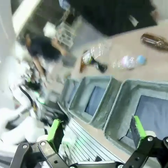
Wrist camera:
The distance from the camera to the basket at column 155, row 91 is 378 mm.
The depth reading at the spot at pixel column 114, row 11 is 760 mm.
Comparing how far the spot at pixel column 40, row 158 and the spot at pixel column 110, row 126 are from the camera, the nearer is the spot at pixel column 40, row 158.
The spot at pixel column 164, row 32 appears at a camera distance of 438 mm.
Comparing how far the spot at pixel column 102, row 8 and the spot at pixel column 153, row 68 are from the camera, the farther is the spot at pixel column 102, row 8.
